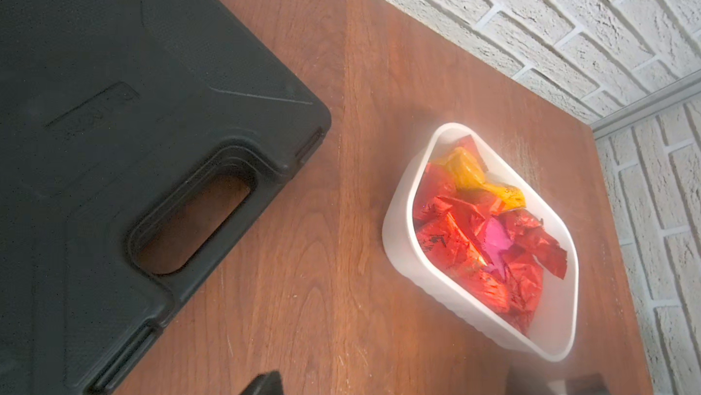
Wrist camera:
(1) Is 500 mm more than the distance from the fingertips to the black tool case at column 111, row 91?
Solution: Yep
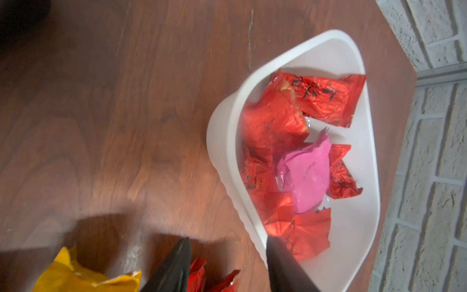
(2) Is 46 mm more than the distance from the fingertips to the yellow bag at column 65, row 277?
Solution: Nope
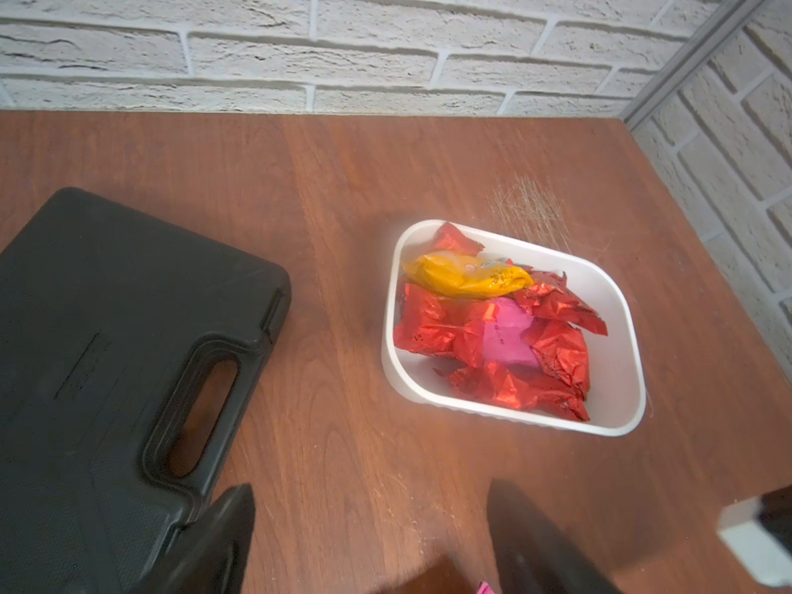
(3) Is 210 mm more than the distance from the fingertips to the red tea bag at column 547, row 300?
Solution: Nope
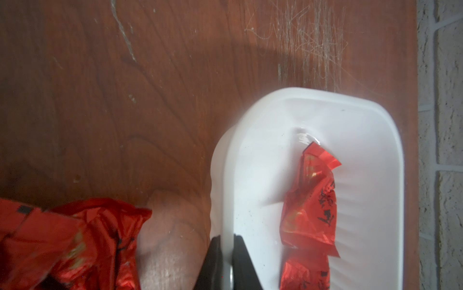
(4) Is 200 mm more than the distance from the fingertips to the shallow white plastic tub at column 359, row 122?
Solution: Yep
